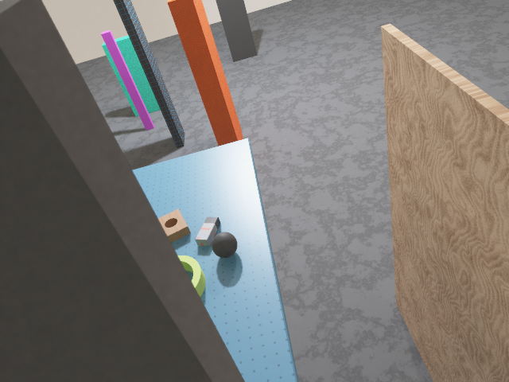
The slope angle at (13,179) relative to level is 90 degrees.
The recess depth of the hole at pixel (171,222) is 0.015 metres.
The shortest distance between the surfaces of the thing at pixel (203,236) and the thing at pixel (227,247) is 0.022 metres.
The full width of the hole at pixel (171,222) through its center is 0.025 metres.
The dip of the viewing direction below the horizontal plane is 37 degrees.
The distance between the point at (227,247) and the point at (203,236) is 0.072 metres.
